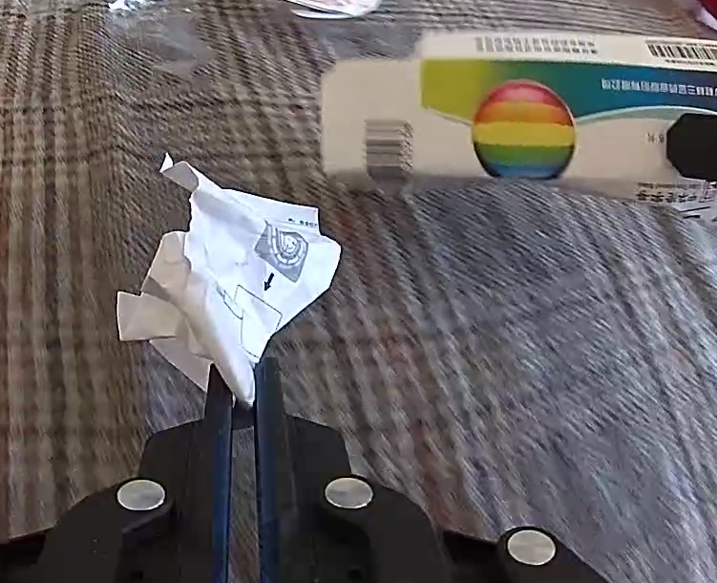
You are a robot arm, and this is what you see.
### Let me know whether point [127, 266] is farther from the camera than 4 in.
yep

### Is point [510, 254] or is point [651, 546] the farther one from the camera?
The farther one is point [510, 254].

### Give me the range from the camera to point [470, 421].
About 7 in.

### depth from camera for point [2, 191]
The camera is 7 in from point [2, 191].

